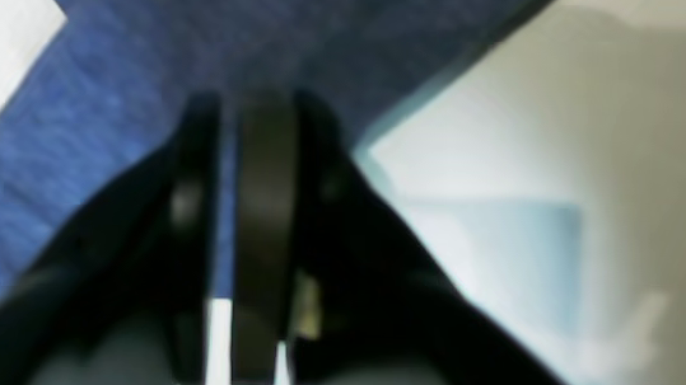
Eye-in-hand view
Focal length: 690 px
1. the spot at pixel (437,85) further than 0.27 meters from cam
no
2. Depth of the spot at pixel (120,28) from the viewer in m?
The spot at pixel (120,28) appears at a camera distance of 0.120 meters.
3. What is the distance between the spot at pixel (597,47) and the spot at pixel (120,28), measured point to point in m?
Going straight from the spot at pixel (597,47) to the spot at pixel (120,28) covers 0.092 meters.
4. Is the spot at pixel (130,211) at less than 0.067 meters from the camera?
no
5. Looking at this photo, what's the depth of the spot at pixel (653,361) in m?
From the look of it, the spot at pixel (653,361) is 0.156 meters from the camera.
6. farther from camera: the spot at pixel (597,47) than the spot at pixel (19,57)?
no
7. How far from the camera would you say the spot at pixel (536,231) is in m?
The distance from the camera to the spot at pixel (536,231) is 0.154 meters.
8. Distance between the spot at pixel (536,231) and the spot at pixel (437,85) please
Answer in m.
The Euclidean distance from the spot at pixel (536,231) to the spot at pixel (437,85) measures 0.038 meters.
